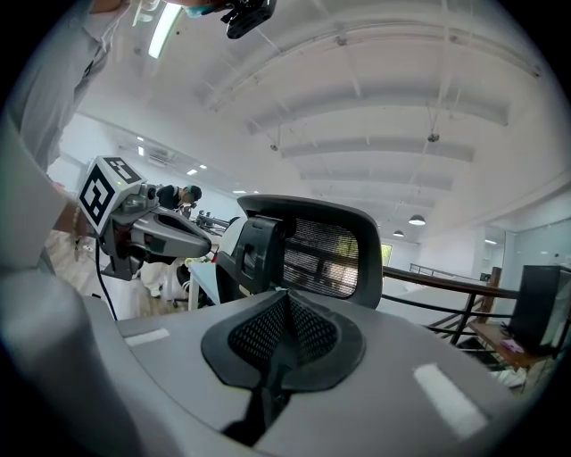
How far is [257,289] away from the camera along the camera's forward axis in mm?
182

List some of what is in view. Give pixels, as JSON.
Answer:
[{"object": "backrest", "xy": [326, 254]}]

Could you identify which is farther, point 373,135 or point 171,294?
point 373,135

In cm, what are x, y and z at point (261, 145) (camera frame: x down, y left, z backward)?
(-245.6, 74.8, -363.9)

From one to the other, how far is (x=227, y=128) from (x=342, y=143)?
2990 mm

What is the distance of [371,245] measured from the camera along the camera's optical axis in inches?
7.14

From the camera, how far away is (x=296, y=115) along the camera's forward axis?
2.463m

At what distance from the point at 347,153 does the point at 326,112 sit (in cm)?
141.4

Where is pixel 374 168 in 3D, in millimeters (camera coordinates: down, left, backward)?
(-1741, -2592, -3399)

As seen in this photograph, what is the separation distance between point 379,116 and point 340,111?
819mm

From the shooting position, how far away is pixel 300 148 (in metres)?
3.629

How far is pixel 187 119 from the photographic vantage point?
202.4cm

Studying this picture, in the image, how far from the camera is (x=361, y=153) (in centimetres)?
311.1

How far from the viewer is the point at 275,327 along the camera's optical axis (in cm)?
8.9

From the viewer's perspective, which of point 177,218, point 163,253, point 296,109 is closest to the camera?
point 163,253

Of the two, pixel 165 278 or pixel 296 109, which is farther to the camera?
pixel 296 109

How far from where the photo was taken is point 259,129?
3.066 m

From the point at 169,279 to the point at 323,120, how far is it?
392.5 cm
